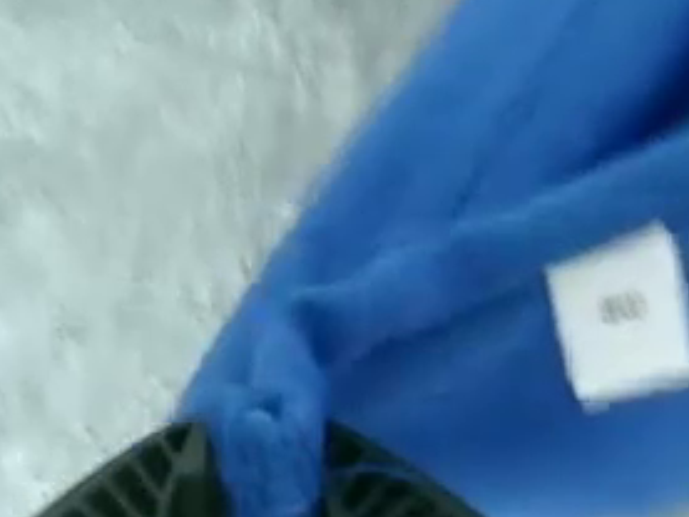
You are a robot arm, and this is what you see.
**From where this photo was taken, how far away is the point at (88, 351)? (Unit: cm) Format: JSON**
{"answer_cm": 23.2}

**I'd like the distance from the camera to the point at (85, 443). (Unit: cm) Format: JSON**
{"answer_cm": 23.2}

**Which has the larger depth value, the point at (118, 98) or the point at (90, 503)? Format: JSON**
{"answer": "point at (118, 98)"}

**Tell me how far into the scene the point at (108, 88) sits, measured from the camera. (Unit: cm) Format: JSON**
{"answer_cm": 22.3}

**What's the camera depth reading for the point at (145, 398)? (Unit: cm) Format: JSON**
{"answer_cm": 23.2}

